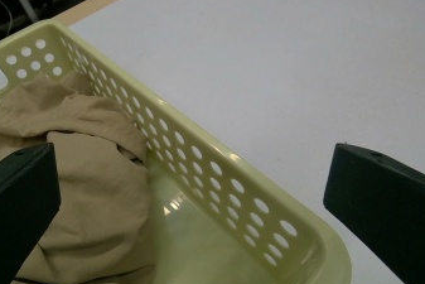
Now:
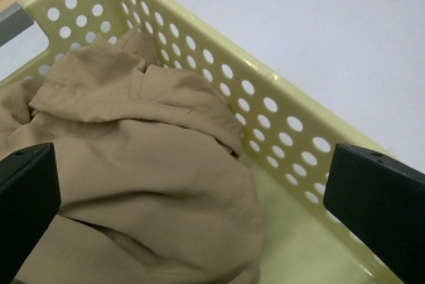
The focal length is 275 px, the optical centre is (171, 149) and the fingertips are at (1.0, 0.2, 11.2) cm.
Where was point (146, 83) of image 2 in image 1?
[71, 106]
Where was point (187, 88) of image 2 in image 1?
[102, 109]
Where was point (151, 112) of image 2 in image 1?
[70, 125]
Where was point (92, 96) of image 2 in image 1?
[33, 118]
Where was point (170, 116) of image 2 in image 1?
[83, 128]
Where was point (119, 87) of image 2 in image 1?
[53, 111]
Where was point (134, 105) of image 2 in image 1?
[59, 121]
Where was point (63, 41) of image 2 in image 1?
[20, 80]
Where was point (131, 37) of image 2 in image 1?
[70, 76]
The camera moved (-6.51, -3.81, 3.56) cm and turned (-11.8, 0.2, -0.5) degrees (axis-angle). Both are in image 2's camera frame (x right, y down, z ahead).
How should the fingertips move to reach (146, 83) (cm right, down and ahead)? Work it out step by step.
In image 1: (71, 106)
Lens distortion: small
With the camera's turn undone = (71, 106) rotated by (11.8, -0.2, 0.5) degrees = (65, 44)
Parallax in x = 65 - 146 = -81 px
Pixels from centre = 65 - 171 = -106 px
Depth = (focal length · move right - pixels from centre · move ahead) / parallax = (275 · (-6.51) - (-106) · 3.56) / (-81) = (-1790.25 - (-377.36)) / (-81) = -1412.89 / (-81) = 17.4 cm
Right of the camera = (x - centre x) · depth / focal length = (146 - 171) · 17.4 / 275 = -1.6 cm
Down from the camera = (y - centre y) · depth / focal length = (83 - 149) · 17.4 / 275 = -4.2 cm
Offset = (right, down, depth) - fingertips = (-1.6, -4.2, 17.4) - (1.0, 0.2, 11.2) = (-2.6, -4.4, 6.2) cm
Between the fingers? no
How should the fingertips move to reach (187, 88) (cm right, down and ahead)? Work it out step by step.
In image 1: (102, 109)
Lens distortion: small
With the camera's turn undone = (102, 109) rotated by (11.8, -0.2, 0.5) degrees = (98, 48)
Parallax in x = 98 - 187 = -89 px
Pixels from centre = 98 - 171 = -73 px
Depth = (focal length · move right - pixels from centre · move ahead) / parallax = (275 · (-6.51) - (-73) · 3.56) / (-89) = (-1790.25 - (-259.88)) / (-89) = -1530.37 / (-89) = 17.2 cm
Right of the camera = (x - centre x) · depth / focal length = (187 - 171) · 17.2 / 275 = 1.0 cm
Down from the camera = (y - centre y) · depth / focal length = (88 - 149) · 17.2 / 275 = -3.8 cm
Offset = (right, down, depth) - fingertips = (1.0, -3.8, 17.2) - (1.0, 0.2, 11.2) = (0.0, -4.0, 6.0) cm
Between the fingers? no
